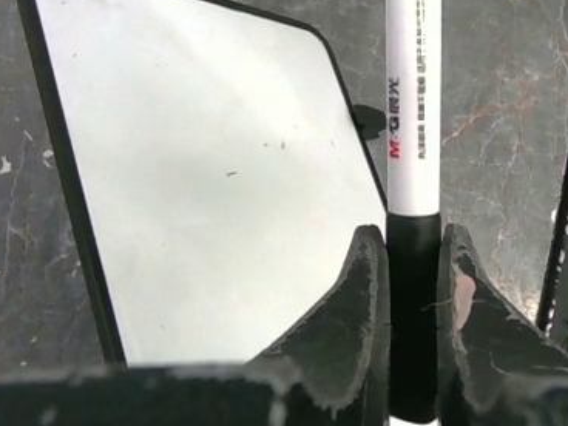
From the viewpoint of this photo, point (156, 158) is 30.3 centimetres away.
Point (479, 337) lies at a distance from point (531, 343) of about 0.7 centimetres.
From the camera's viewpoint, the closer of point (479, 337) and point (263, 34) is point (479, 337).
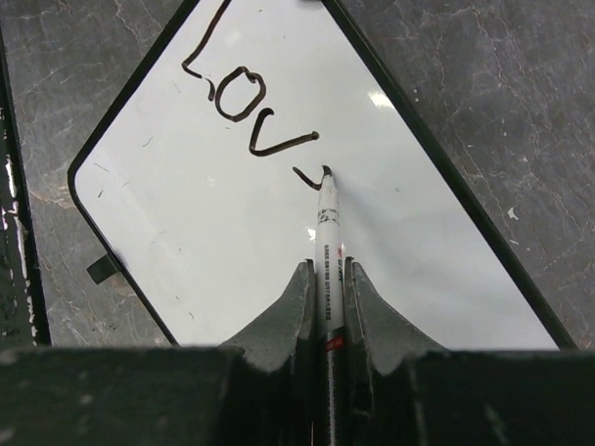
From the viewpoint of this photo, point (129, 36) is 31.9 centimetres away.
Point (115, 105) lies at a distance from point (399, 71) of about 20.6 centimetres.
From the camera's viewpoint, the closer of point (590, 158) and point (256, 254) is point (256, 254).
